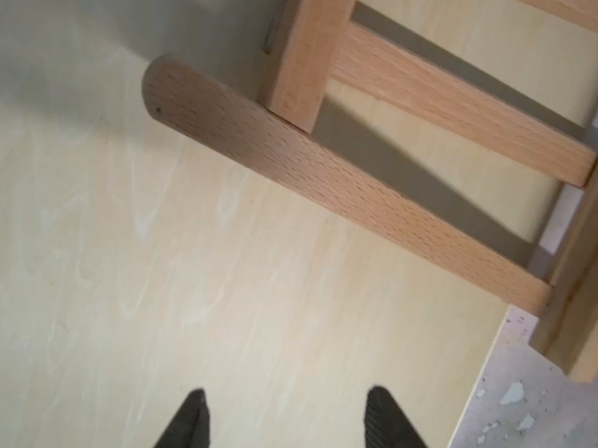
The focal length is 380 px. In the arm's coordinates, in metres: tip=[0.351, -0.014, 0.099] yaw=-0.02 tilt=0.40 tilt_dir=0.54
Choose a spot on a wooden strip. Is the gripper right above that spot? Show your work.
Wooden strip: pixel (187, 100)
Spot straight below the gripper: (225, 249)
Offset right in the picture ≈ -0.014 m
Offset up in the picture ≈ 0.065 m
Picture right, in the arm's axes = (cos(yaw), sin(yaw)) = (cos(-0.02), sin(-0.02)) = (1.000, -0.020)
Picture up, in the arm's axes = (-sin(yaw), cos(yaw)) = (0.020, 1.000)
Move = offset right × picture right + offset up × picture up = -0.014 × (1.000, -0.020) + 0.065 × (0.020, 1.000) = (-0.013, 0.065) m
Goal = tip + move = (0.351, -0.014) + (-0.013, 0.065) = (0.338, 0.051) m
Distance to move = √((-0.013)² + 0.065²) = 0.066 m
Lined up (within 0.02 m)? 0.066 ≥ 0.02, so no
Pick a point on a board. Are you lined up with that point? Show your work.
Board: pixel (95, 274)
Spot straight below the gripper: (225, 249)
Offset right in the picture ≈ -0.052 m
Offset up in the picture ≈ -0.002 m
Picture right, in the arm's axes = (cos(yaw), sin(yaw)) = (cos(-0.02), sin(-0.02)) = (1.000, -0.020)
Picture up, in the arm's axes = (-sin(yaw), cos(yaw)) = (0.020, 1.000)
Move = offset right × picture right + offset up × picture up = -0.052 × (1.000, -0.020) + (-0.002) × (0.020, 1.000) = (-0.052, -0.001) m
Goal = tip + move = (0.351, -0.014) + (-0.052, -0.001) = (0.299, -0.015) m
Distance to move = √((-0.052)² + (-0.001)²) = 0.052 m
Lined up (within 0.02 m)? 0.052 ≥ 0.02, so no
